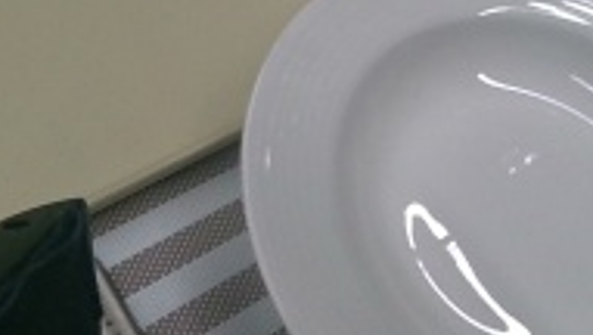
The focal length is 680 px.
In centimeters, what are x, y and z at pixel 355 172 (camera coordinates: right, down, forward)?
(2.0, 0.2, 22.6)

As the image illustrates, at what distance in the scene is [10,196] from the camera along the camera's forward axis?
21.9 cm

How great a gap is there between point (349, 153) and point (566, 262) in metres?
0.088

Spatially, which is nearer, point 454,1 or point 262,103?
point 262,103

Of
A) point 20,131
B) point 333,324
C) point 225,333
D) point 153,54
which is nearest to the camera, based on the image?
point 333,324

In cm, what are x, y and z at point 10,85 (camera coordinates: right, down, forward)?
(-9.9, -2.9, 23.9)

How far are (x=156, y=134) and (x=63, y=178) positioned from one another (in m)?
0.035

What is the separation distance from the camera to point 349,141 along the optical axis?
0.227 metres

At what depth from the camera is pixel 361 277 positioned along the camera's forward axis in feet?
0.658

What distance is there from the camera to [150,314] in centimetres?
20.9

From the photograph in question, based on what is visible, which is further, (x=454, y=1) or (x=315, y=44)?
(x=454, y=1)

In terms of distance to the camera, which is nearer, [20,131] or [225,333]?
[225,333]

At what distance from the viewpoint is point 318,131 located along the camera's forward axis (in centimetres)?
21.9

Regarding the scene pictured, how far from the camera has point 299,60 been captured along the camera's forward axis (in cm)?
22.6

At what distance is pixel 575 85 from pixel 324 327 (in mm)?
154

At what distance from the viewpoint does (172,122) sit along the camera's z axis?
0.797 feet

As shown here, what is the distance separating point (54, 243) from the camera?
82 mm

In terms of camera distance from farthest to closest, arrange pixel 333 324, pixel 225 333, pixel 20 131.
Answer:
pixel 20 131 → pixel 225 333 → pixel 333 324

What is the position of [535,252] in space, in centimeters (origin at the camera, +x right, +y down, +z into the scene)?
(8.5, 3.0, 23.6)

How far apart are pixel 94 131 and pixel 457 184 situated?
0.130 metres

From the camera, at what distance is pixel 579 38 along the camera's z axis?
265 millimetres

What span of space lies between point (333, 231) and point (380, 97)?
0.061m
